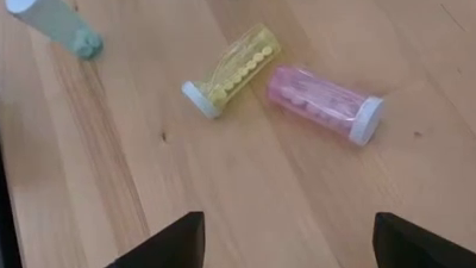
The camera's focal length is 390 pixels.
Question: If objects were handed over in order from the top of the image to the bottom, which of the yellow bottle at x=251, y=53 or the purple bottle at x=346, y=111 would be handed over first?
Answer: the yellow bottle

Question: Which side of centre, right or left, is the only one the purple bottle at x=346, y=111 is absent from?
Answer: left

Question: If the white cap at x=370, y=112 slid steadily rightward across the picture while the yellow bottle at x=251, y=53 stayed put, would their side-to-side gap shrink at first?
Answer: no

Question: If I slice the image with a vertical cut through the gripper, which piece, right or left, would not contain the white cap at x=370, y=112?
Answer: left

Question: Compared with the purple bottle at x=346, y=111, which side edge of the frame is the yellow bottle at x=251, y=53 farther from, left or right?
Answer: right

